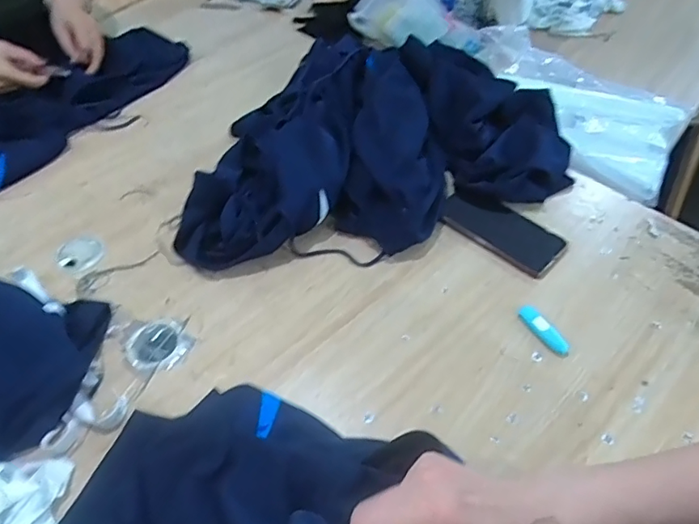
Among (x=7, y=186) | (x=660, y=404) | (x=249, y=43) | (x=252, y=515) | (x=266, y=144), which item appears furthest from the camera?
(x=249, y=43)

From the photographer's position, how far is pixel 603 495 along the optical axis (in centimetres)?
31.0

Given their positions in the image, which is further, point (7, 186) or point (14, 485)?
point (7, 186)

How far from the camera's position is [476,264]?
2.188 ft

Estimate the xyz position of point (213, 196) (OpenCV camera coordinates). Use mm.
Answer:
(-177, -86, 681)

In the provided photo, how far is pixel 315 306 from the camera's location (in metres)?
0.65

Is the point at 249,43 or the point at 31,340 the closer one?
the point at 31,340

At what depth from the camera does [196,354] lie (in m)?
0.60

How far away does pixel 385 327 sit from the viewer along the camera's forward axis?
0.61 metres

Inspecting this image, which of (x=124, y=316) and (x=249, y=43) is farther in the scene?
(x=249, y=43)

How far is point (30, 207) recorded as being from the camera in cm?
74.2

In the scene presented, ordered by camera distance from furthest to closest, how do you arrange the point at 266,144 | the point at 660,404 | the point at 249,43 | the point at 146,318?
the point at 249,43, the point at 266,144, the point at 146,318, the point at 660,404

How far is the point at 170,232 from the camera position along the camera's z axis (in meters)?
0.71

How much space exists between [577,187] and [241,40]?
2.204 feet

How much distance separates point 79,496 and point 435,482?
38.7cm

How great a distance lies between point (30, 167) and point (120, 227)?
0.22m

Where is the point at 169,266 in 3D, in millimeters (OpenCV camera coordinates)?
(-234, 6, 682)

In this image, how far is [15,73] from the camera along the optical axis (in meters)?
0.80

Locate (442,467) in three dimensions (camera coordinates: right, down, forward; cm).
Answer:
(5.4, 11.9, 30.4)

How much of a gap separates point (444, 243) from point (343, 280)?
144 mm

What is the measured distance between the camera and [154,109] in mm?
890

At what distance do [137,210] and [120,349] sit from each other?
227 millimetres

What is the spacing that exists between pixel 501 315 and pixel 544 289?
6.6 cm
